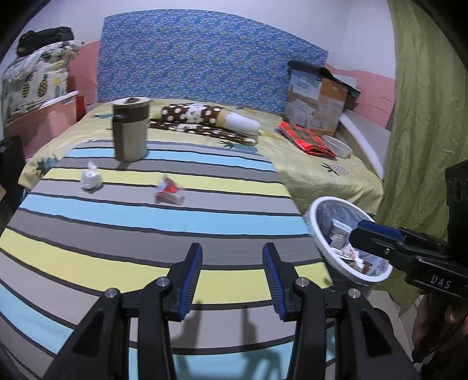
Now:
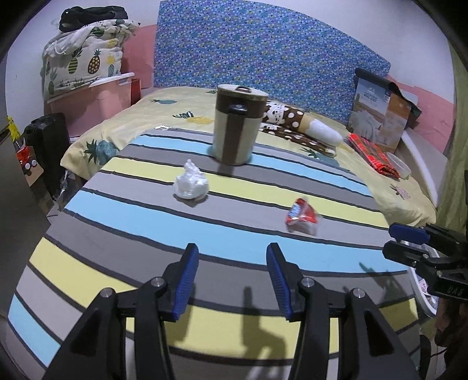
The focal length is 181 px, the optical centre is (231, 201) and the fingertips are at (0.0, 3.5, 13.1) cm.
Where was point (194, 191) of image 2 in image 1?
[90, 182]
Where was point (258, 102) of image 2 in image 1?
[139, 108]
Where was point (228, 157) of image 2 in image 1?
[118, 155]
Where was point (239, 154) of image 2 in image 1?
[127, 152]
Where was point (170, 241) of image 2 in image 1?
[73, 216]
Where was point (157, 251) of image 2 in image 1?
[66, 223]
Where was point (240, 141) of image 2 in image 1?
[124, 142]
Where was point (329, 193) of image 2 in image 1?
[215, 172]
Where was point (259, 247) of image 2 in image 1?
[129, 215]
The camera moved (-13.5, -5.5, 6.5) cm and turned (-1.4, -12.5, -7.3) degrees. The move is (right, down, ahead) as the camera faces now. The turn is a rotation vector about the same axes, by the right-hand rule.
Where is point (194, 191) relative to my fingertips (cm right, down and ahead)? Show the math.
In image 1: (90, 182)
Lens distortion: too large to triangulate
Estimated depth ≈ 22.3 cm
Right of the camera = (x - centre x) · depth / focal length = (194 - 231) · 22.3 / 181 = -4.6 cm
Down from the camera = (y - centre y) · depth / focal length = (191 - 201) · 22.3 / 181 = -1.2 cm
From the fingertips = (right, down, depth) - fingertips = (-4.6, -1.2, 22.3) - (0.0, 3.5, 13.1) = (-4.6, -4.7, 9.2) cm
Would the fingertips close on that exact spot? no
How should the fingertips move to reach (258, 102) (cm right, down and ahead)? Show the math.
In image 1: (139, 108)
Lens distortion: too large to triangulate
Estimated depth ≈ 25.0 cm
Right of the camera ≈ 4.1 cm
Down from the camera ≈ -15.4 cm
From the fingertips = (right, down, depth) - fingertips = (4.1, -15.4, 25.0) - (0.0, 3.5, 13.1) = (4.1, -18.9, 11.9) cm
Would the fingertips close on that exact spot? no
